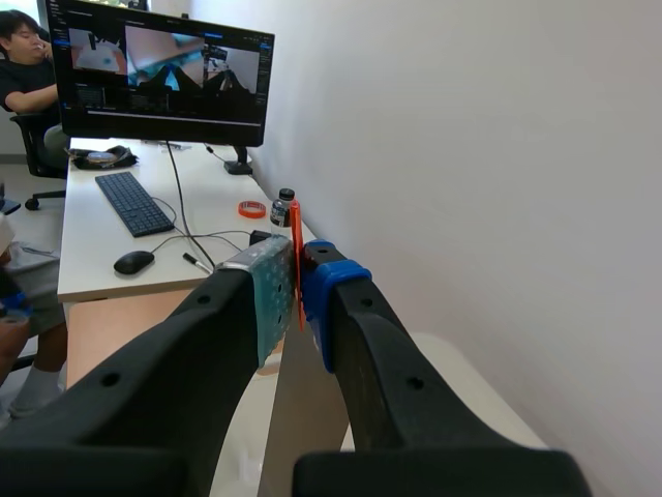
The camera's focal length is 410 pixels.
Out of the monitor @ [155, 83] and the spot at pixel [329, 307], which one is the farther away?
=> The monitor @ [155, 83] lies farther out.
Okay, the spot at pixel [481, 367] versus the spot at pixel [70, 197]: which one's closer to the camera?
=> The spot at pixel [481, 367], I think.
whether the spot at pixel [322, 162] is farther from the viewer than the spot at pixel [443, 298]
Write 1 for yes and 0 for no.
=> 1
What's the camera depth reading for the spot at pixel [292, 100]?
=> Somewhere near 140.3 cm.
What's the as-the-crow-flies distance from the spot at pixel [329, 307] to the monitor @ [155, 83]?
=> I get 133.1 cm.
